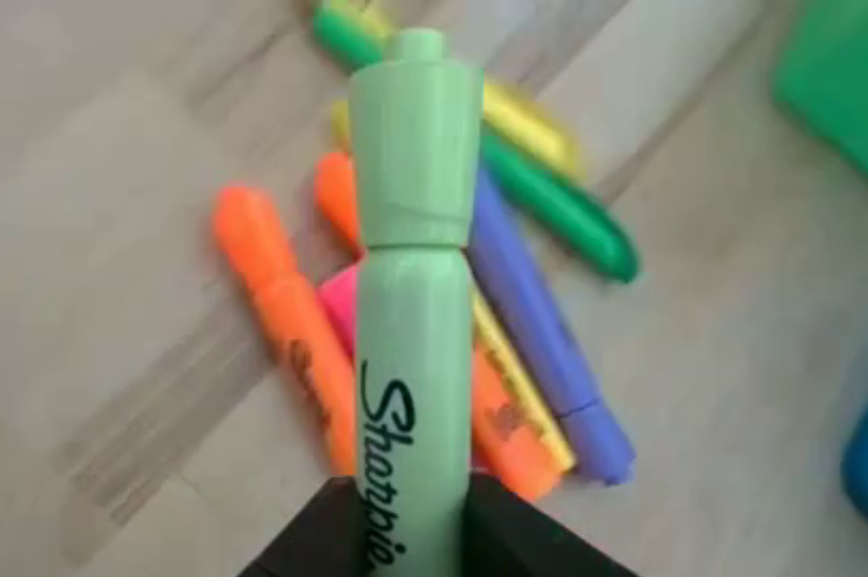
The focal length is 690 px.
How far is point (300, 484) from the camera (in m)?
0.201
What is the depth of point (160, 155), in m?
0.202
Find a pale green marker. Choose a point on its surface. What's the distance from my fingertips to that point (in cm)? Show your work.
Where the fingertips would meet: at (400, 502), depth ≈ 10.9 cm
Pale green marker: at (410, 298), depth ≈ 9.2 cm
Ahead = object depth - fingertip depth = 9.2 - 10.9 = -1.7 cm
Right of the fingertips ≈ 0.0 cm
Down from the fingertips ≈ -3.0 cm
Straight-line distance = √(ahead² + right² + down²) = √((-1.7)² + 0.0² + (-3.0)²) = 3.4 cm
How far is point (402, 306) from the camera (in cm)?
9.2
